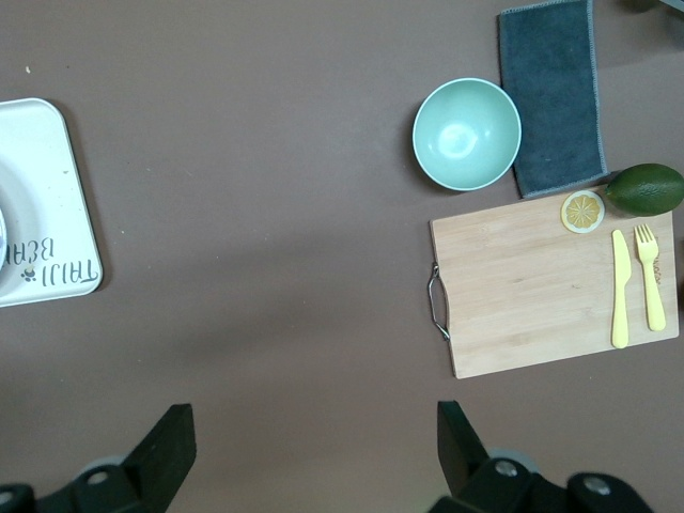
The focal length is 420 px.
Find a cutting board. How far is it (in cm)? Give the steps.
Location: (528, 282)
Opposite edges: (546, 197), (573, 356)
Span in pixels = sqrt((573 - 546)^2 + (356 - 197)^2) = 161 px
Actual span: about 23.5 cm
Distance from the camera = focal length * actual span / span in pixels = 420 * 23.5 / 161 = 61.3 cm
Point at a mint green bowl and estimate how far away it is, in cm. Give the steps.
Location: (466, 127)
Opposite edges: (467, 78), (467, 190)
Span in pixels = 190 - 78 = 112 px
Actual span: about 13.6 cm
Distance from the camera = focal length * actual span / span in pixels = 420 * 13.6 / 112 = 51.0 cm
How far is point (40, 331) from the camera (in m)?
0.59
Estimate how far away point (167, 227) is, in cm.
57.0
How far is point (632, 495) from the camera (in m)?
0.09
